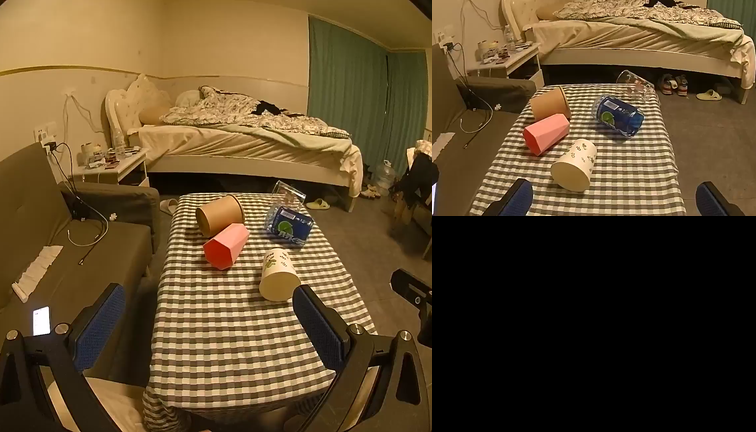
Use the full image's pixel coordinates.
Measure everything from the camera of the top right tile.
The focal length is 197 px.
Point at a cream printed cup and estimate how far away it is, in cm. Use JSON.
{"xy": [575, 164], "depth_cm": 30.3}
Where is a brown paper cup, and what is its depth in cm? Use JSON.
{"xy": [551, 103], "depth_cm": 44.3}
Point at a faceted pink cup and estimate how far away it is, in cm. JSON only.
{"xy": [546, 133], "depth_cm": 38.8}
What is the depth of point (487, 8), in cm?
108.3
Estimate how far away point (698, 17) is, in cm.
128.9
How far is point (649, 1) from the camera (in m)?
1.619
